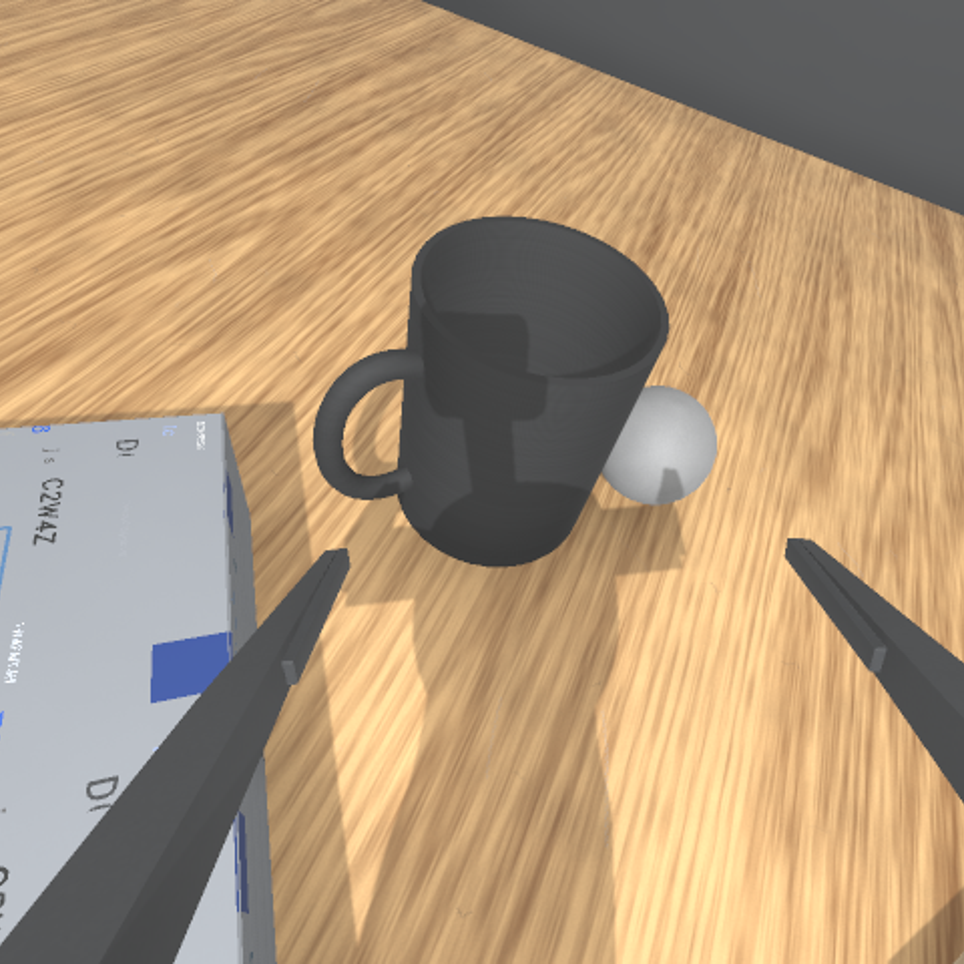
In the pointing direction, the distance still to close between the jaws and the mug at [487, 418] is 6.1 cm.
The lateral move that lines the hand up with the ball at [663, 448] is 5.1 cm right.
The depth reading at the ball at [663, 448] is 26.8 cm.
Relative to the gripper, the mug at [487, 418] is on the left.
